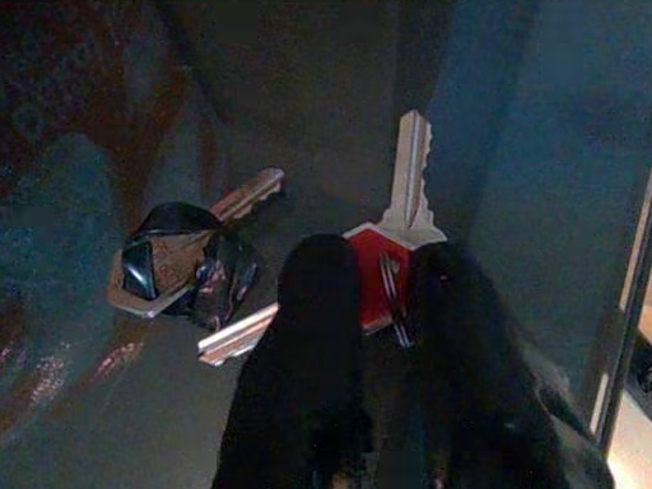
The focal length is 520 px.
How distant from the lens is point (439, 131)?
0.133 meters

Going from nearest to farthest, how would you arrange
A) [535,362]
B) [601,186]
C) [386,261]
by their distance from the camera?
[535,362] < [386,261] < [601,186]

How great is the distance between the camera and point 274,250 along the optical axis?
0.135 meters

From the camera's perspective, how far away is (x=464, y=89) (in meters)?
0.136

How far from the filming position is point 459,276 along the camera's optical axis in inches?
3.27

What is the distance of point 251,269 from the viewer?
0.363 ft

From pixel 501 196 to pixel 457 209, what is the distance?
11 millimetres

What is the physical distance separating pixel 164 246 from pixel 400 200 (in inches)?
2.00

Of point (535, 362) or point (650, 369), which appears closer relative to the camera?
point (535, 362)

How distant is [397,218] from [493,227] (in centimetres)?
2.6

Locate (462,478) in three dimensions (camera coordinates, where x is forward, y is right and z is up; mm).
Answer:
(62, 16, -28)

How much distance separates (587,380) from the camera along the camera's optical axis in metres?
0.119

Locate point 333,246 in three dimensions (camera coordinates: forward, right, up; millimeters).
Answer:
(81, 1, 0)

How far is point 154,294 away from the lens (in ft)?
0.312

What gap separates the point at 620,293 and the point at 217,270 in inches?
3.76

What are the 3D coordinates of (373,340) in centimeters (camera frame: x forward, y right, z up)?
(12.2, 1.1, -2.2)

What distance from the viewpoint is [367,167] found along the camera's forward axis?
142 mm

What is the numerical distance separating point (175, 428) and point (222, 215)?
48 mm

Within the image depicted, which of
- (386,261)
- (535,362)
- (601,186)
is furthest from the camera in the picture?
(601,186)

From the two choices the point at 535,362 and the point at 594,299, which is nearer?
the point at 535,362

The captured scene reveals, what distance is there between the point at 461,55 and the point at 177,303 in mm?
100

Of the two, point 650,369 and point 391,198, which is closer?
point 391,198

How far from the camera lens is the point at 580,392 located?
119mm
